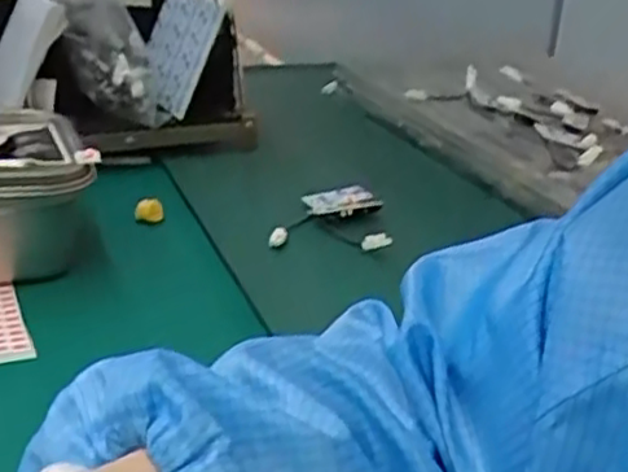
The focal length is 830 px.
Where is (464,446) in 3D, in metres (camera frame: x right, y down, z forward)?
(0.066, 0.093, 0.367)

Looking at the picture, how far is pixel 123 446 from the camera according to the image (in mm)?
287

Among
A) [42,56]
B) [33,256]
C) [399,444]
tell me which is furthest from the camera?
[42,56]

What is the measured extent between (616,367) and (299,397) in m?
0.12

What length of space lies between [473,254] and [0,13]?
698mm

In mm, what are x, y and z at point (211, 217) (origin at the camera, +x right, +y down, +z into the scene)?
(-111, -20, 890)

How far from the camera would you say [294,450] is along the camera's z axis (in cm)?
30.1

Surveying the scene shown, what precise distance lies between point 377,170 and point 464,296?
468 millimetres

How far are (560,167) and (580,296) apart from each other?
1.676 ft

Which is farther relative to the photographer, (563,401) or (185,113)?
(185,113)

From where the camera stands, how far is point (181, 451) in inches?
10.40

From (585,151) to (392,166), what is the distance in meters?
0.19

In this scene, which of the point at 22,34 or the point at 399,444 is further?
the point at 22,34

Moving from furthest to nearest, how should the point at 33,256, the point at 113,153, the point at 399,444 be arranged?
the point at 113,153 → the point at 33,256 → the point at 399,444

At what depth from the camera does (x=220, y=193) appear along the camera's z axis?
0.88m

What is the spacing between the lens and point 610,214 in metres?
0.31

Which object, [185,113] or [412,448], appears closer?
[412,448]

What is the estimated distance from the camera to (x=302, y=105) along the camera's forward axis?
99.4cm

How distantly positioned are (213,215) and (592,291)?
630mm

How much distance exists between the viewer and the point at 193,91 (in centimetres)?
83.3

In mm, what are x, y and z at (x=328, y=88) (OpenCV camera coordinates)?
(17, -181, 1016)

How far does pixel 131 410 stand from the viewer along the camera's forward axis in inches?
10.95

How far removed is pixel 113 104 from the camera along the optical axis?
84.0 centimetres
